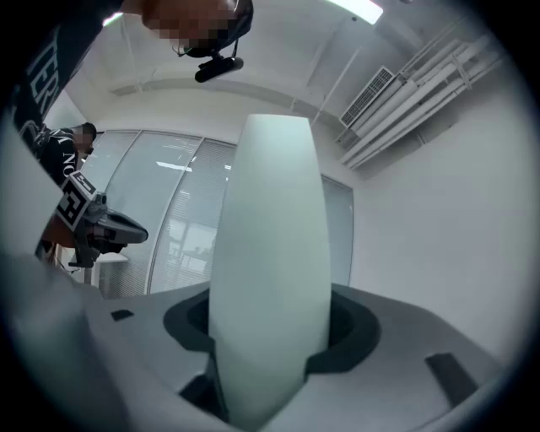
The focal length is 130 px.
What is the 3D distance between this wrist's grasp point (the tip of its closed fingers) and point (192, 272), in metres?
1.267

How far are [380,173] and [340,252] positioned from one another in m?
1.416

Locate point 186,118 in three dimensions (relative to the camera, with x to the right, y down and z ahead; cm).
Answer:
(-121.5, -141.0, 139.1)

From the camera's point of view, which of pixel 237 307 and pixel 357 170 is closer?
pixel 237 307

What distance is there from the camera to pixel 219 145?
4.644 ft

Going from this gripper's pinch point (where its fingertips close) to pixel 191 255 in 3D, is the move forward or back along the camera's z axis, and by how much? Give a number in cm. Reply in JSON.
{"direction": "forward", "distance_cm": 95.8}

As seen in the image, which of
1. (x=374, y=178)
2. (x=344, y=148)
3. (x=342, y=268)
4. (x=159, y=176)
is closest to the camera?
(x=159, y=176)

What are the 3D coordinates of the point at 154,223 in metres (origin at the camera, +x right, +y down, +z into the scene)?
(-1.174, 0.078, 1.034)

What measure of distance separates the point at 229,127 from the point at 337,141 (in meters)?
1.854

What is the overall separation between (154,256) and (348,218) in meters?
2.349

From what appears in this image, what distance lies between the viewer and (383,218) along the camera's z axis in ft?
4.596

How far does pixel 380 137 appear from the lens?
124.8 centimetres

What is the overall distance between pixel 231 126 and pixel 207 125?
343 millimetres

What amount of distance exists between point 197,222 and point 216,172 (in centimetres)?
58.3

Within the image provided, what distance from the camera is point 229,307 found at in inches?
2.56

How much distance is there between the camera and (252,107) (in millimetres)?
1716

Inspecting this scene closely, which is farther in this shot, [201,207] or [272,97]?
[272,97]

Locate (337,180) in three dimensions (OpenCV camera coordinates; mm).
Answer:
(978, -521, 1722)

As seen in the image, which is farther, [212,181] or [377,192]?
[377,192]

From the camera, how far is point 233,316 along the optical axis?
0.064 meters

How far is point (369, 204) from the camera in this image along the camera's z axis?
169.2 cm

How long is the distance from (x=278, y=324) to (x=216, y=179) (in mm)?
1452

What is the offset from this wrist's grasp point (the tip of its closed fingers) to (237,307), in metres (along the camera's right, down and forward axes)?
(-0.013, 0.002, -0.041)

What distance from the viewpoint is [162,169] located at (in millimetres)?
1168

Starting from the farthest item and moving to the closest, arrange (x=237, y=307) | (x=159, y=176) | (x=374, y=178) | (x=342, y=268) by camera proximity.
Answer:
(x=374, y=178), (x=342, y=268), (x=159, y=176), (x=237, y=307)

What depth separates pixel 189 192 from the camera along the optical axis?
1.197 meters

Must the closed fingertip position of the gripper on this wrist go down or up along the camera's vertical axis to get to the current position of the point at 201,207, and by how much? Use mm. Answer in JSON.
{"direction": "up", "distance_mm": 129}
